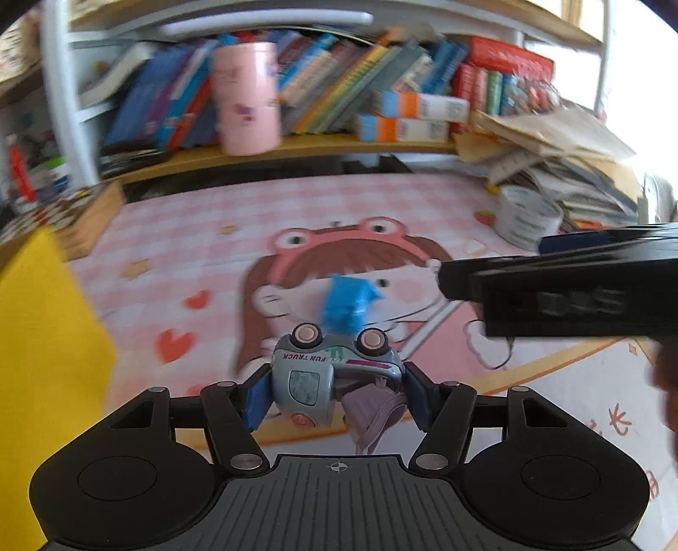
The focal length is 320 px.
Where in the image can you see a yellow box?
[43, 339]

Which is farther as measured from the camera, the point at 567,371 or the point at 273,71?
the point at 273,71

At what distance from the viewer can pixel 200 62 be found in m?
0.347

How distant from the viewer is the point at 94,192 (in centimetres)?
32.9

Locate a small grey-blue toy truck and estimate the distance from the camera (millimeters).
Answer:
(314, 373), 117 millimeters

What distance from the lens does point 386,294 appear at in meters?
0.247

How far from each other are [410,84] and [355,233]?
313mm

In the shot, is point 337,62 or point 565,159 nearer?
point 565,159

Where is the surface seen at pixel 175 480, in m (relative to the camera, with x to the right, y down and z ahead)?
(-0.033, 0.038, 0.049)

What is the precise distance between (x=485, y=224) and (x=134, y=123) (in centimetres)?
54.7

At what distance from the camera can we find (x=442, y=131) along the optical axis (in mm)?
439

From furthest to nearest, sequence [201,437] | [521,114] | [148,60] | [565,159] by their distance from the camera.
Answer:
[521,114] > [148,60] > [565,159] > [201,437]

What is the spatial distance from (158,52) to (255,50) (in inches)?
7.36

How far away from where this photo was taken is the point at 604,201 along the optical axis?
300 mm

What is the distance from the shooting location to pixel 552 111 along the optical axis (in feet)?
1.309

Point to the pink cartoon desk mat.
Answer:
(204, 237)

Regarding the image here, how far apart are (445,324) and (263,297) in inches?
5.54

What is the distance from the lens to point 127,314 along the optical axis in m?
0.226

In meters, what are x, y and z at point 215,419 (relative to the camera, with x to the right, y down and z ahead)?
(-0.033, 0.034, 0.075)

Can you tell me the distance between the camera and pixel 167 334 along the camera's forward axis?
0.212m
